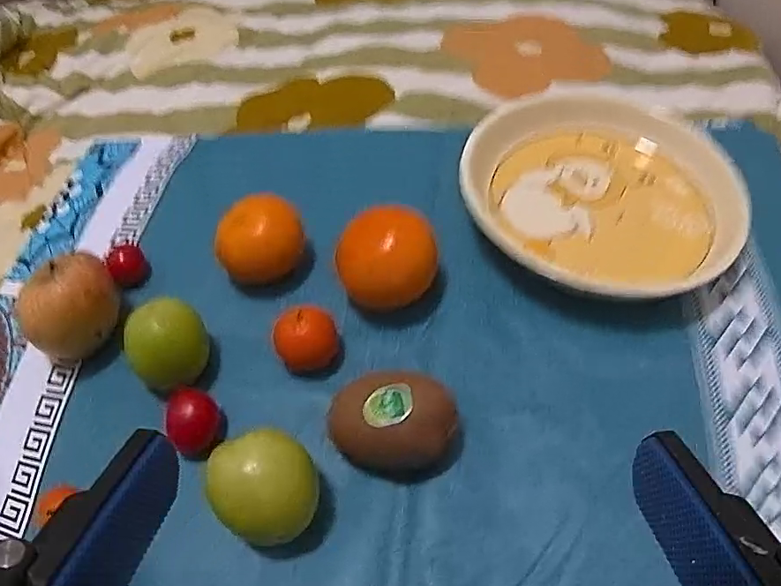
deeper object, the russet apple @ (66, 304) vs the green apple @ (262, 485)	The russet apple.
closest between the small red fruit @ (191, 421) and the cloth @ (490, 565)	The cloth.
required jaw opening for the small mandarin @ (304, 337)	1.5 in.
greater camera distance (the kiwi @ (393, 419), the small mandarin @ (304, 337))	The small mandarin.
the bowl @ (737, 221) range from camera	12.0 in.
